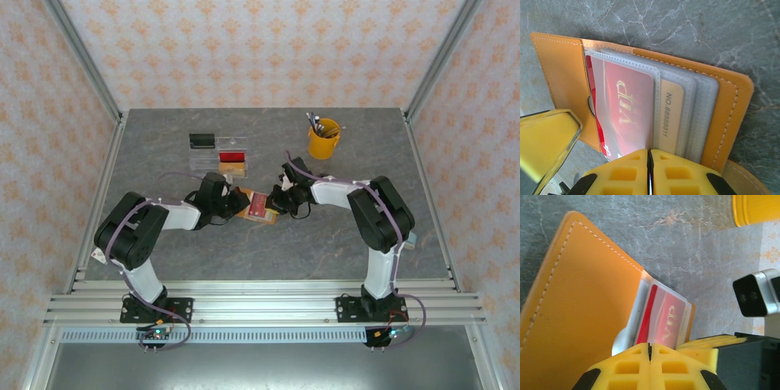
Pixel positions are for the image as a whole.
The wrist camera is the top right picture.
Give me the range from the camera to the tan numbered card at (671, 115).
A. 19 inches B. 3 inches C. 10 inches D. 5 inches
B
